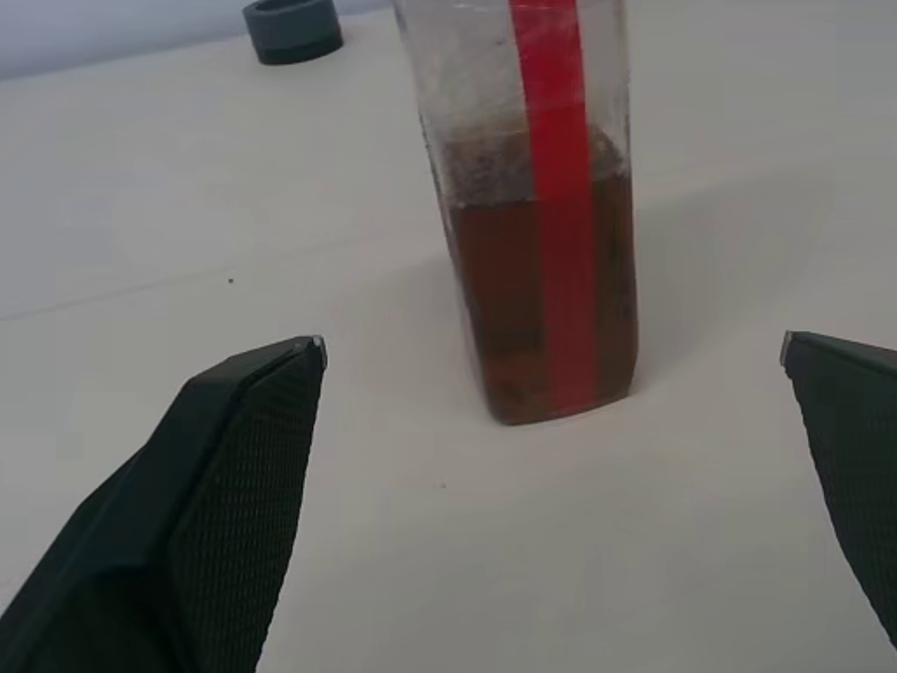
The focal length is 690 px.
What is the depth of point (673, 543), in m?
0.150
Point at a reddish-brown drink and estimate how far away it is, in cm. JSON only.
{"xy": [532, 281], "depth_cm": 16.8}
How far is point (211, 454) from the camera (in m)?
0.066
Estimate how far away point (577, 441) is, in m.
0.180
